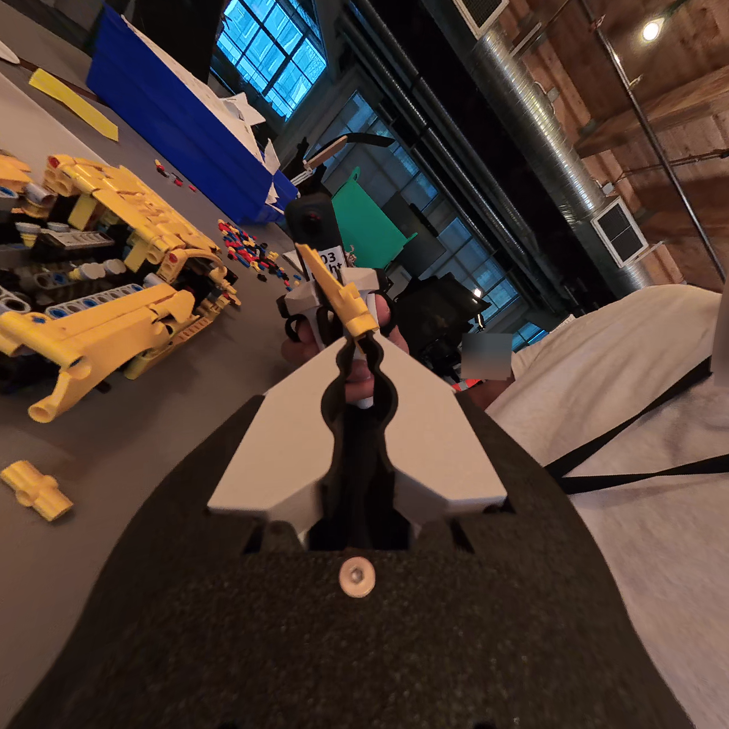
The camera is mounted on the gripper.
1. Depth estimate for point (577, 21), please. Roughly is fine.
Roughly 273 cm
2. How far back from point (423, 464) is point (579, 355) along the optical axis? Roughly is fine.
Roughly 30 cm
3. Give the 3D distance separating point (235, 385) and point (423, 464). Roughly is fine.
Roughly 20 cm
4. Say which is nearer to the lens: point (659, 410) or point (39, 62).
Point (659, 410)
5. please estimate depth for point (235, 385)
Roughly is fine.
Roughly 24 cm
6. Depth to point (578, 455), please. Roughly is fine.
Roughly 30 cm
